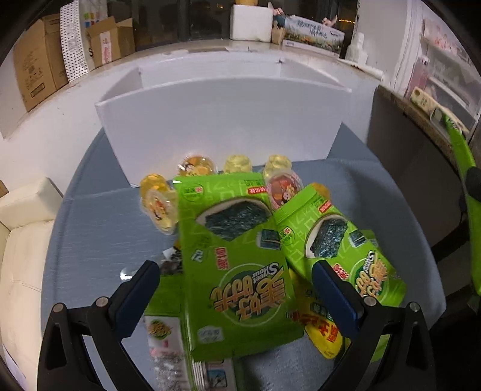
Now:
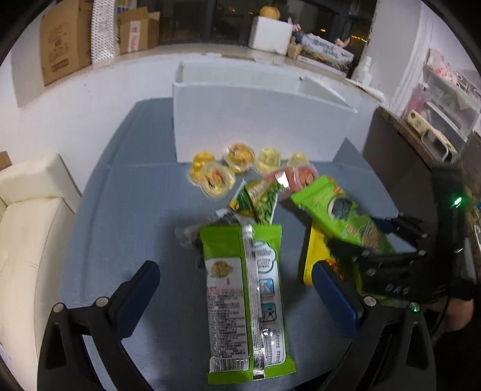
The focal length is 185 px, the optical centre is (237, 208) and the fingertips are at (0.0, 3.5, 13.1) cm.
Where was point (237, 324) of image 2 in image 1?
[181, 387]
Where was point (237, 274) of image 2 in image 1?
[176, 336]
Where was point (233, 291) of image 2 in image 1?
[172, 354]
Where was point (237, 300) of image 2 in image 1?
[178, 363]
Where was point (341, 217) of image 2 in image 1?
[326, 253]
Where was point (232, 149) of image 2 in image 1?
[184, 165]
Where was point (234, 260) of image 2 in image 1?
[172, 320]
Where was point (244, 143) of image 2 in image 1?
[199, 154]
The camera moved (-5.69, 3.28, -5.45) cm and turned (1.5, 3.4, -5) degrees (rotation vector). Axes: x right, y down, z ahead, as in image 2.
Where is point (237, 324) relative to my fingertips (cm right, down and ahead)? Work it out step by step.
In image 1: (181, 387)
Lens distortion: too large to triangulate
Depth by eye ≈ 13.0 cm
Right of the camera ≈ 0.0 cm
Down from the camera ≈ 9.5 cm
Offset = (right, down, depth) − fingertips = (0.0, 9.5, 13.0) − (0.0, 3.5, 13.1) = (0.0, 6.0, -0.1) cm
Between the fingers? no
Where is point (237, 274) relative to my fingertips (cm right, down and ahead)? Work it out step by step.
In image 1: (176, 336)
Lens distortion: too large to triangulate
Depth by eye ≈ 15.1 cm
Right of the camera ≈ 0.0 cm
Down from the camera ≈ 5.6 cm
Offset = (right, down, depth) − fingertips = (0.0, 5.6, 15.1) − (0.0, 3.5, 13.1) = (0.0, 2.1, 2.0) cm
Between the fingers? no
